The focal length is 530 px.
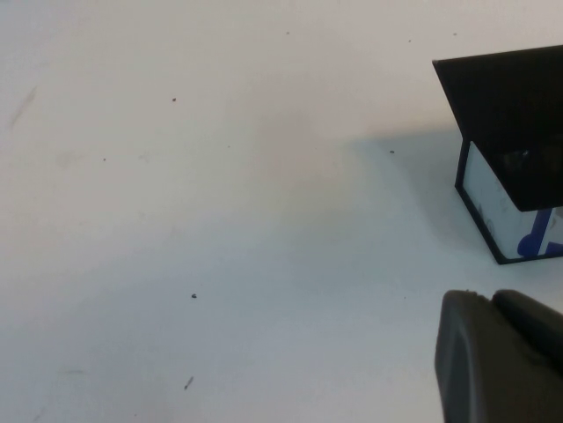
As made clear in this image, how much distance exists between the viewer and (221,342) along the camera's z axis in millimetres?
271

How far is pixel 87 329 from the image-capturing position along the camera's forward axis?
0.284 meters

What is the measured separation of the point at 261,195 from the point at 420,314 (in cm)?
12.6

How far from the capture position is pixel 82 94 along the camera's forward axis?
1.409ft

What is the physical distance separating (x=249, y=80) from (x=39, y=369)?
0.862ft

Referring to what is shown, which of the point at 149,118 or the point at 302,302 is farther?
the point at 149,118

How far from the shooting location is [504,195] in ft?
0.883

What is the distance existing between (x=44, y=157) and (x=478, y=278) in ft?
0.976

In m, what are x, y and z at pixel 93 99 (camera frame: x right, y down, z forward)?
(-0.146, -0.094, 0.423)

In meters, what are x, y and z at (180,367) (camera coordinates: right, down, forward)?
(-0.048, 0.073, 0.264)

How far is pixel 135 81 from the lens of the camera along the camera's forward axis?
0.436 metres

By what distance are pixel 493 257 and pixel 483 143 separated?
0.063m

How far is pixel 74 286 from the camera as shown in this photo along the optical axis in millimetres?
303

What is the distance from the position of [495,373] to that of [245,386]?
7.60 inches

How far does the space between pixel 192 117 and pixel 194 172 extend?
0.197ft

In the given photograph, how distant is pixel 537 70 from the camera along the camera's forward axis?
306 mm

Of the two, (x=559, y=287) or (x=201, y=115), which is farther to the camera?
(x=201, y=115)

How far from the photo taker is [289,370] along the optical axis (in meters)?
0.257

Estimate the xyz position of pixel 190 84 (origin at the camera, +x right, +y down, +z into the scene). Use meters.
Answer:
(-0.070, -0.108, 0.429)

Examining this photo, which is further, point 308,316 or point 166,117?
point 166,117

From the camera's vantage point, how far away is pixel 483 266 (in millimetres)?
288
